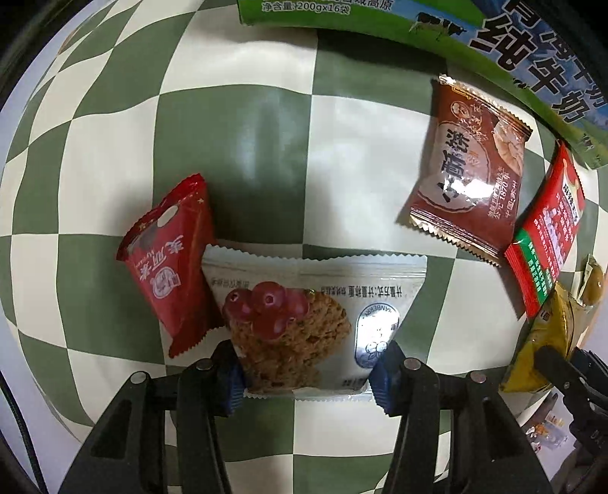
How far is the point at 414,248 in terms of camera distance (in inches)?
4.16

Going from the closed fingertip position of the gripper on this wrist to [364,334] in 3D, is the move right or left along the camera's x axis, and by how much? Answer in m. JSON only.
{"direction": "right", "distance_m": 0.022}

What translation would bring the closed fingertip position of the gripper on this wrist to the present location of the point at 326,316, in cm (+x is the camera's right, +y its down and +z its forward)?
(0.7, -1.4, -5.3)

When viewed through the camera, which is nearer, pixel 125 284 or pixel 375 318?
pixel 375 318

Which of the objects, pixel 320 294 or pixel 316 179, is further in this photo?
pixel 316 179

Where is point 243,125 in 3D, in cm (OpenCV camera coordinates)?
(-2.9, -6.0, 9.5)

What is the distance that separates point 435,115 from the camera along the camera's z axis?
9.4 cm

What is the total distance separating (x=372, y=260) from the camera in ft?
0.27

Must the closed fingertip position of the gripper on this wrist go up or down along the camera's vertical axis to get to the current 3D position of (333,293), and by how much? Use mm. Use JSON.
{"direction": "up", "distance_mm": 22}

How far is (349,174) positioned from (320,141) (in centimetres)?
2.1

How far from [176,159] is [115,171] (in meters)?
0.04

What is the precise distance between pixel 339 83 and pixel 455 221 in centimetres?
8.9

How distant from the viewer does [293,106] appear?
0.10 metres

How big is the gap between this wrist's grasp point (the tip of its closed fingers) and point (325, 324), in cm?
5.5

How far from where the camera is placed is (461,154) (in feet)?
0.29

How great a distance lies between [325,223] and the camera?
10.6cm

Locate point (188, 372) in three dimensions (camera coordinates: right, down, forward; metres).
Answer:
(-0.043, 0.043, 0.070)

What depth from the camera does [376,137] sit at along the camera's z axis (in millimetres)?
98

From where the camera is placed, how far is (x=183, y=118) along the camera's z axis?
0.305 ft

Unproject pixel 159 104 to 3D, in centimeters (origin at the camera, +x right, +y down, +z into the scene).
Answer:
(-8.1, -8.3, 9.1)

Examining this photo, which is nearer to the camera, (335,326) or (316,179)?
(335,326)

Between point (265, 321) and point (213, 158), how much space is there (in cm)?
7.6

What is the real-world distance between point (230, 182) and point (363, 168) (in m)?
0.06

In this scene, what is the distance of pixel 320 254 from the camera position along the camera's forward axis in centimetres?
10.8
